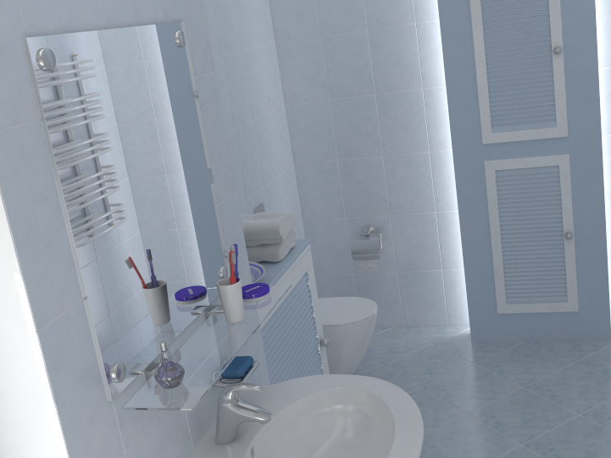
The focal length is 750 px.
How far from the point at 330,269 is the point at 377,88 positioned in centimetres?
107

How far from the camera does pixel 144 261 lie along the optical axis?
5.20 feet

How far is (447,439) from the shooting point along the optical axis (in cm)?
314

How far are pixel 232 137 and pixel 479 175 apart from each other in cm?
125

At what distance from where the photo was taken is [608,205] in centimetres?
377

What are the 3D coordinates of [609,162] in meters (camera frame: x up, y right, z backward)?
(0.33, 1.52, -3.71)

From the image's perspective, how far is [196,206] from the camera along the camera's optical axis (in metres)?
1.83

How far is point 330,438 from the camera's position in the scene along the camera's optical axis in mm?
1926

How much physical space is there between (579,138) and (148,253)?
2568mm

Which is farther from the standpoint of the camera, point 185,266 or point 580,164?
point 580,164

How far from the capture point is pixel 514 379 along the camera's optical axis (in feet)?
11.6

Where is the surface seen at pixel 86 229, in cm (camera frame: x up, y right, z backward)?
(0, -40, -139)

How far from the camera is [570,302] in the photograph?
3.77 m

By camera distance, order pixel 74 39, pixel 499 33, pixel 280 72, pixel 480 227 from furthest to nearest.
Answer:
pixel 280 72 > pixel 480 227 > pixel 499 33 > pixel 74 39

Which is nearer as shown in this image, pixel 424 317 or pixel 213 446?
pixel 213 446

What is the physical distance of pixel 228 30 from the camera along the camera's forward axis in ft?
11.2

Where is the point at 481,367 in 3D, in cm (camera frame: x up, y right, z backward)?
(-68, 87, -369)

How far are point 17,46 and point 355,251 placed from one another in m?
2.96

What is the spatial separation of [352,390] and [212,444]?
391 millimetres

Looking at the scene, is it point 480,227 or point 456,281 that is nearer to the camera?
point 480,227

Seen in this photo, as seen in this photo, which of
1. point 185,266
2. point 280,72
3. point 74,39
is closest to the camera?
point 74,39

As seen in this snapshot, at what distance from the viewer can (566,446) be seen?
2.97 metres

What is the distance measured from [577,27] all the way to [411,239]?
139 centimetres
